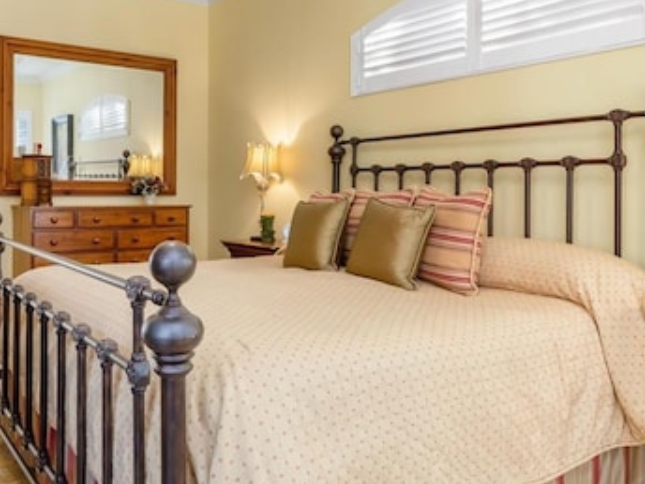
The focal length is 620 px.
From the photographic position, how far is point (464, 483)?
1.68 meters

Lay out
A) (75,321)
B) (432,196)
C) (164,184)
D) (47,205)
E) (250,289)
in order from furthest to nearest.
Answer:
(164,184) → (47,205) → (432,196) → (250,289) → (75,321)

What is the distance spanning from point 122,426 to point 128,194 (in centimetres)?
360

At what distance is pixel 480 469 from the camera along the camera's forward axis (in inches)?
67.9

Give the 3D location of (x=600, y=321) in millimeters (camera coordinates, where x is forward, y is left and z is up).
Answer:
(2142, -873, -243)

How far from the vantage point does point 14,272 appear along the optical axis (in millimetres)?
4160

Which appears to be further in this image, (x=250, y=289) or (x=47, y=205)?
(x=47, y=205)

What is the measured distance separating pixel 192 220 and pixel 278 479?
408cm

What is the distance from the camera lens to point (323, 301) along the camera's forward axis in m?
2.14

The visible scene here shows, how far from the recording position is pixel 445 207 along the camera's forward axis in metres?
2.68

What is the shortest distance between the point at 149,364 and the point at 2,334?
151cm

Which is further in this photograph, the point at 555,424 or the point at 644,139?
the point at 644,139

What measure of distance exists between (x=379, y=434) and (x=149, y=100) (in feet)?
13.2

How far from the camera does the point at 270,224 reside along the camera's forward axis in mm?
4194

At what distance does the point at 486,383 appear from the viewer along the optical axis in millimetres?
1759

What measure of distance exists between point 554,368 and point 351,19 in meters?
2.58

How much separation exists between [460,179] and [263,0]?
226cm

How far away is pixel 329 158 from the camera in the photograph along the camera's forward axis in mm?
4003

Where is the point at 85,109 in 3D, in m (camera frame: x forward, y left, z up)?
(4.51, 1.84, 1.02)

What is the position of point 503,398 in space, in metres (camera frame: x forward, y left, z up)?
(1.80, -0.48, -0.41)

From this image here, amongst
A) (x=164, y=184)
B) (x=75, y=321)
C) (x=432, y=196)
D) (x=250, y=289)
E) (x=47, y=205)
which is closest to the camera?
(x=75, y=321)

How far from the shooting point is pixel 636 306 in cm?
222

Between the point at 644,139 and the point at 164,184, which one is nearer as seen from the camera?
the point at 644,139
